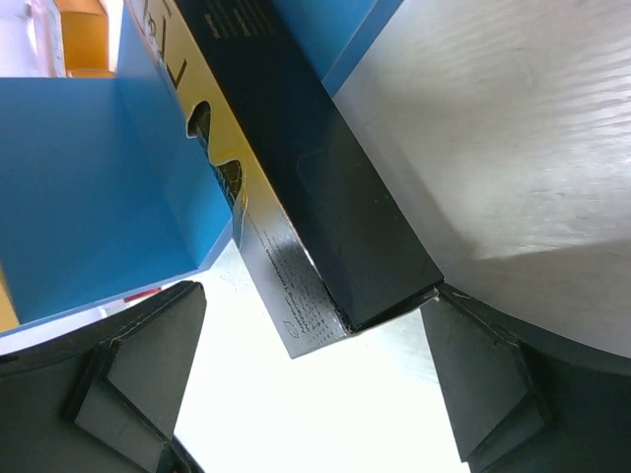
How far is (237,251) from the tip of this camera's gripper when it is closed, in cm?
13.5

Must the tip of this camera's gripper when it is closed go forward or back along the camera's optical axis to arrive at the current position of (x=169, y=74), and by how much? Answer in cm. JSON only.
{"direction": "forward", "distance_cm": 2.0}

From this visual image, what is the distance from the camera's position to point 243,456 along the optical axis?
367 mm

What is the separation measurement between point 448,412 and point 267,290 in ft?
0.251

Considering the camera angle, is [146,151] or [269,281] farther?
[146,151]

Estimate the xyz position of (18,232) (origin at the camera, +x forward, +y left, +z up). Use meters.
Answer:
(0.259, 0.199, 0.002)

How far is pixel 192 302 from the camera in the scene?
5.49 inches

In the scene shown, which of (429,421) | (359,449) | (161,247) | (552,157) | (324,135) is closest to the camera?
(552,157)

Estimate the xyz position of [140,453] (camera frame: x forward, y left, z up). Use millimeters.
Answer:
(99, 45, -56)

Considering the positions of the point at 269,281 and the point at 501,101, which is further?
the point at 269,281

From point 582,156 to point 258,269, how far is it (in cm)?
11.2

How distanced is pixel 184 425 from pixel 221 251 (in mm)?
344

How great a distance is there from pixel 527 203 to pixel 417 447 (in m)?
0.127

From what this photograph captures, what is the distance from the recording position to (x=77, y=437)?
0.073 m

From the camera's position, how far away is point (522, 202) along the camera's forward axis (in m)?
0.118

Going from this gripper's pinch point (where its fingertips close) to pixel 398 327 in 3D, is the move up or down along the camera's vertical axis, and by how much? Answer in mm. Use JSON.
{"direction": "down", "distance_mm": 22}

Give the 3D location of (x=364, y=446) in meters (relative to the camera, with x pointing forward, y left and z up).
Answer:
(0.212, -0.028, -0.117)

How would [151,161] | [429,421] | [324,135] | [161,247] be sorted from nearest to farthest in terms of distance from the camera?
[324,135] < [429,421] < [161,247] < [151,161]

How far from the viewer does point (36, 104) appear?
1.005 feet

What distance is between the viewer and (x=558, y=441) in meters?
0.068

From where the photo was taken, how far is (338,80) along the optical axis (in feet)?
0.523

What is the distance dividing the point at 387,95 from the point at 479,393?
105 millimetres

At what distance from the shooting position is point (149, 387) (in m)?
0.104

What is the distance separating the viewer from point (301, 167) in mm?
135

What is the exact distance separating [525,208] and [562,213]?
0.010 meters

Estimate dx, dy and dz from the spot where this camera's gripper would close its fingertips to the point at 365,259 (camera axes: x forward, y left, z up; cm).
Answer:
(-2.3, -2.0, 1.1)

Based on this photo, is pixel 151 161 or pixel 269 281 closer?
pixel 269 281
